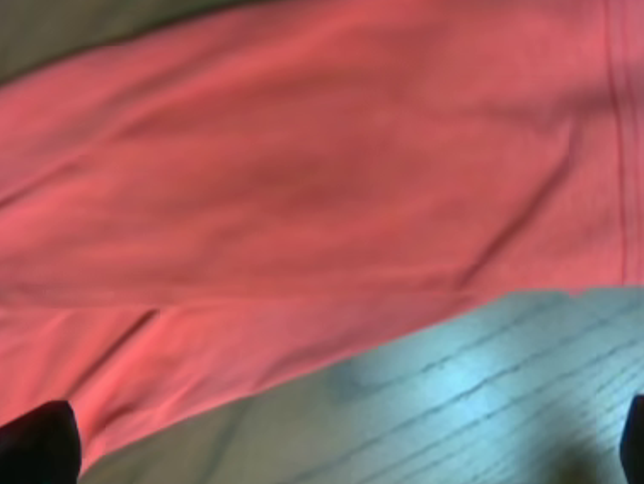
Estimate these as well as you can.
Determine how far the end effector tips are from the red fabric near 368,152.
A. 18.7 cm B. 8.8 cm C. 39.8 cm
A
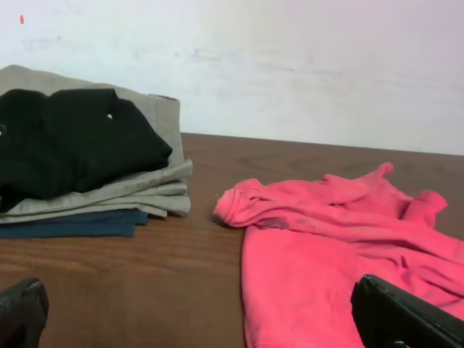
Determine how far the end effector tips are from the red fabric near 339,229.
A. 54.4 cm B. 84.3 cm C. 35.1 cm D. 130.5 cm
C
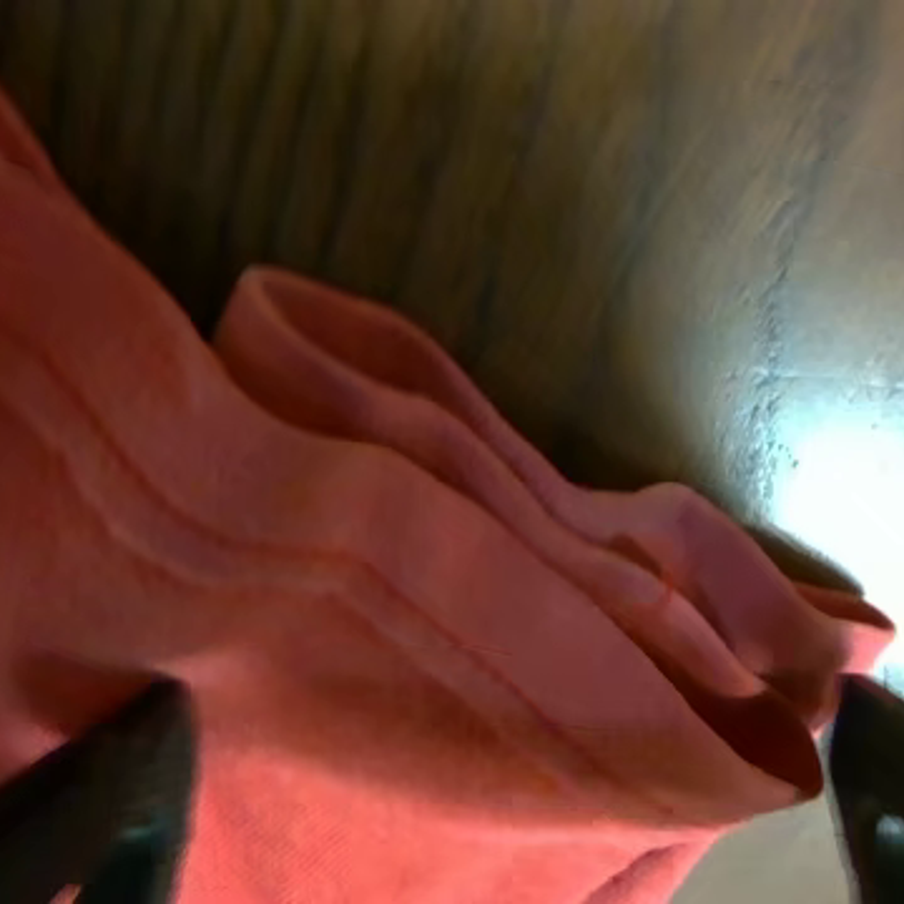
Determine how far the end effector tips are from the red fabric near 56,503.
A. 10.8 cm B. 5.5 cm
B
